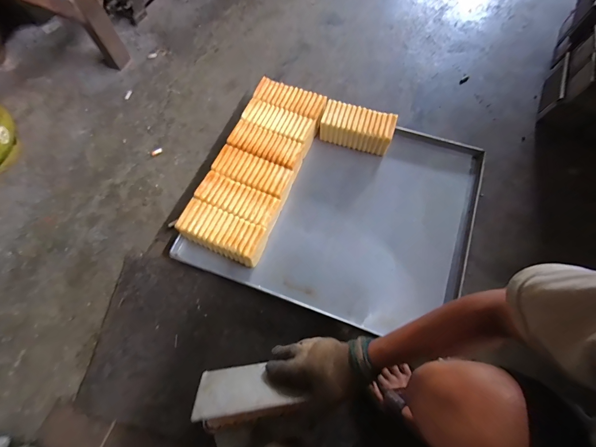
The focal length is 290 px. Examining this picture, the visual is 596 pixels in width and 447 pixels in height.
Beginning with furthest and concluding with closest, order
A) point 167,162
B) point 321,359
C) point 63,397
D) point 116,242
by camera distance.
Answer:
1. point 167,162
2. point 116,242
3. point 63,397
4. point 321,359

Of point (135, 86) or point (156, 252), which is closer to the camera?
point (156, 252)

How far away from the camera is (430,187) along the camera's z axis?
0.74 m

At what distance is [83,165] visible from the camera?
78.9 centimetres

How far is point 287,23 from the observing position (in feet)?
3.48

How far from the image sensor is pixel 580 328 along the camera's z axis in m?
0.23

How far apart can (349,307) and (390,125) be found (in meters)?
0.47

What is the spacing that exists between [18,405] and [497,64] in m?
1.57

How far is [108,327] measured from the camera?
2.066 ft

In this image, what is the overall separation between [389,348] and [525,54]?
110.8cm

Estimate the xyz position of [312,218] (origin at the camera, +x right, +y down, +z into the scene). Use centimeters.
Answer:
(3.9, -1.4, 75.4)

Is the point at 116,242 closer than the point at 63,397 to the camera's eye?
No

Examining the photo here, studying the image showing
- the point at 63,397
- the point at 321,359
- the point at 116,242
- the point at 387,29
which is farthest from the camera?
the point at 387,29

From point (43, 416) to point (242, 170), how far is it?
65.0 cm

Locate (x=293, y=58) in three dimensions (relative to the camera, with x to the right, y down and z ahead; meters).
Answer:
(-0.014, -0.542, 0.943)

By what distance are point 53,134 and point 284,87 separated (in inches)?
26.89

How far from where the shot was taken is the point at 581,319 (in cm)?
22.9

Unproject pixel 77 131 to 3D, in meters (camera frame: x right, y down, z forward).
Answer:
(-0.642, -0.269, 0.833)

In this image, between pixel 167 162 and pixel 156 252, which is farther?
pixel 167 162

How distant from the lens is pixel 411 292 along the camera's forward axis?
2.209ft

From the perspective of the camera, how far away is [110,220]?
73.5 cm

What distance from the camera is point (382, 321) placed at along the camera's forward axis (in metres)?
0.66

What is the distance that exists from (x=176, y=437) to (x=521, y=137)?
3.826 feet
